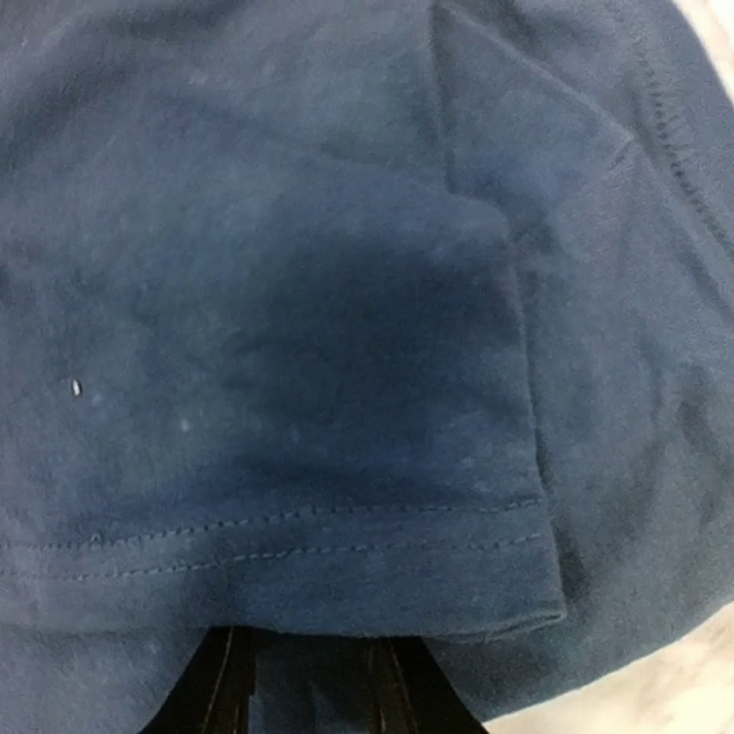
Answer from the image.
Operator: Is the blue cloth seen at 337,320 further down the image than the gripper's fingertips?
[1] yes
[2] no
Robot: [2]
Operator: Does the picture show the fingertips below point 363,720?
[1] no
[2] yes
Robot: [1]
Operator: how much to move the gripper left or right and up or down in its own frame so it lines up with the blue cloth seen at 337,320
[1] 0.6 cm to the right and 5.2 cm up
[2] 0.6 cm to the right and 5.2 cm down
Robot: [1]
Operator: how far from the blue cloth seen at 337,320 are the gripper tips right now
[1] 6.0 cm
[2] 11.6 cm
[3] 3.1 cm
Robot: [1]
